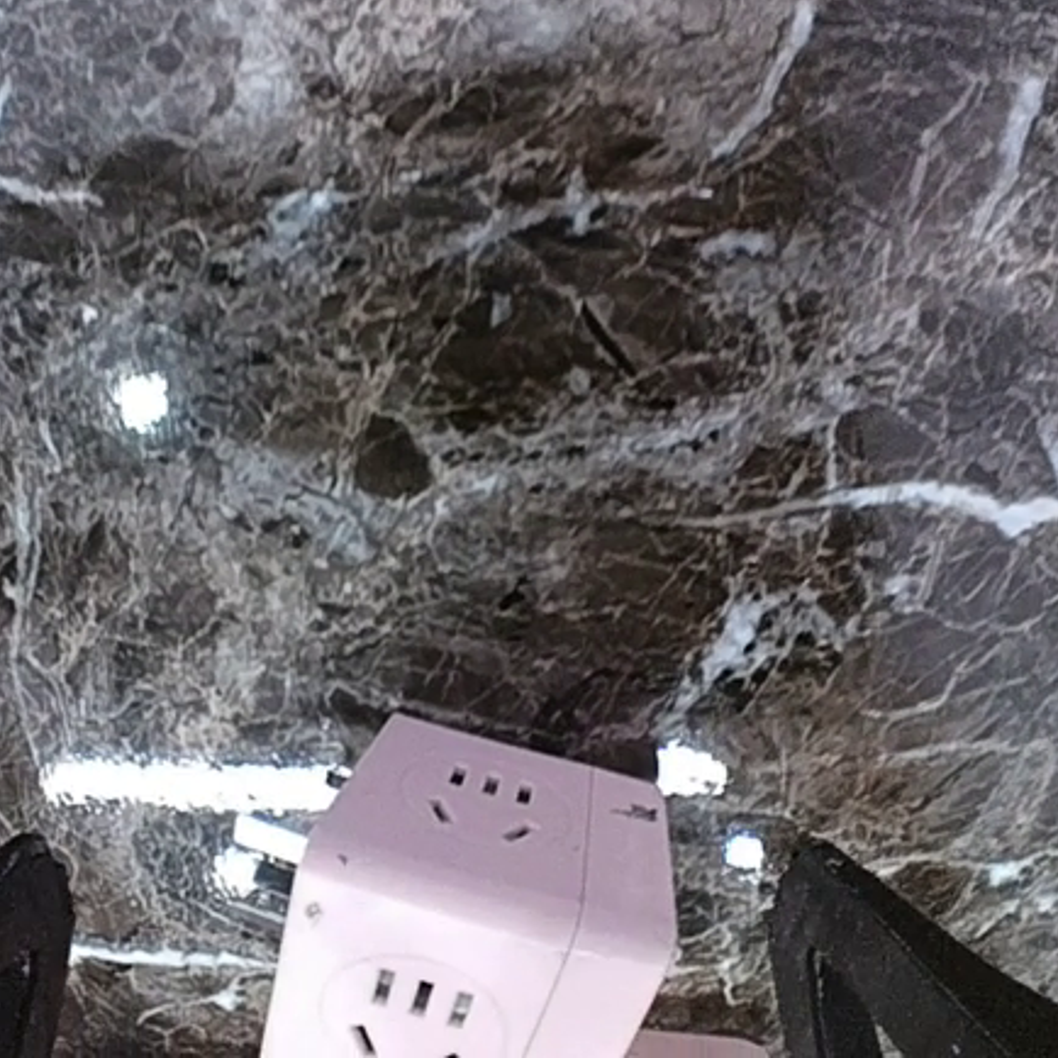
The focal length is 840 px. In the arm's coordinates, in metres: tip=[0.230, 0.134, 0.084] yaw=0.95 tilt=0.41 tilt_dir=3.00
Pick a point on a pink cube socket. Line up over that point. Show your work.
Pink cube socket: at (483, 900)
Where the gripper would land: (498, 696)
Error right in the picture: about 0.005 m
Error up in the picture: about -0.012 m
Picture right, in the arm's axes = (cos(yaw), sin(yaw)) = (cos(0.95), sin(0.95)) = (0.582, 0.813)
Picture up, in the arm's axes = (-sin(yaw), cos(yaw)) = (-0.813, 0.582)
Move = error right * picture right + error up * picture up = 0.005 * (0.582, 0.813) + (-0.012) * (-0.813, 0.582) = (0.013, -0.003) m
Target = tip + move = (0.230, 0.134) + (0.013, -0.003) = (0.243, 0.131) m
Distance to move = sqrt(0.013^2 + (-0.003)^2) = 0.013 m
Lined up before the move (within 0.02 m)? 0.013 < 0.02, so yes
